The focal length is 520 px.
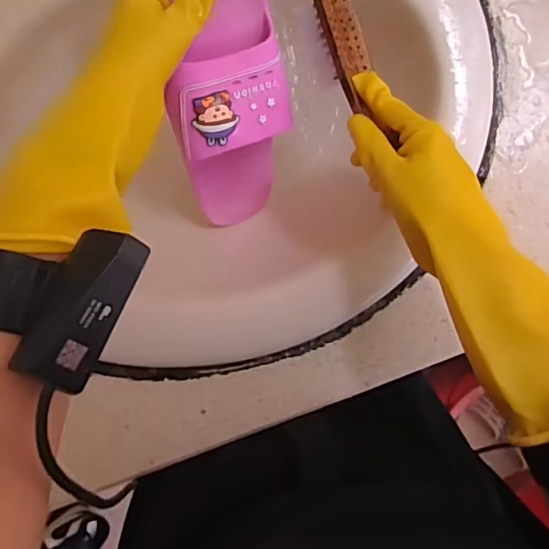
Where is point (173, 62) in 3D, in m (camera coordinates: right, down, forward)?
(-0.065, -0.138, 0.315)

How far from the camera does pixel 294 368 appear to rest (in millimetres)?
455

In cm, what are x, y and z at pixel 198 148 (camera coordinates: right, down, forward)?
(-5.7, -9.7, 38.0)

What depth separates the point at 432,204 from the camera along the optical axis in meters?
0.322

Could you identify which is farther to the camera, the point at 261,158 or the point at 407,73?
the point at 261,158

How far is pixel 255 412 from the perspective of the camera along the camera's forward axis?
1.507ft

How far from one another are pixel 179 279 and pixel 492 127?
30.0cm

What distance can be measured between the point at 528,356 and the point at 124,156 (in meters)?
0.255

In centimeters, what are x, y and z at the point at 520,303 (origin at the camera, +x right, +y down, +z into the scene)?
(14.6, 1.3, 31.4)

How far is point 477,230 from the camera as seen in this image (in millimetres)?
318

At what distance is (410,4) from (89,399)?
0.415 metres

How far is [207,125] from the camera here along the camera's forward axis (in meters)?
0.371

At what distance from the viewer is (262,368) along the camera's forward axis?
17.90 inches

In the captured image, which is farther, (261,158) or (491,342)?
(261,158)

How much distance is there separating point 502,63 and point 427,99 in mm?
77

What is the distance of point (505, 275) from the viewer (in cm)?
31.6

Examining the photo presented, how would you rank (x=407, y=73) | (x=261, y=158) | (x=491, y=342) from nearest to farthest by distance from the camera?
(x=491, y=342)
(x=407, y=73)
(x=261, y=158)

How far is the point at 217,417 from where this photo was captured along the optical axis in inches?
18.14

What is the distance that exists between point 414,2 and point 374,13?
0.115ft

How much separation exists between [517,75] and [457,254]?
0.719 feet

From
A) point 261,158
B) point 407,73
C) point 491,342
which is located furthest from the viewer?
point 261,158

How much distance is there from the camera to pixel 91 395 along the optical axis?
1.474 feet
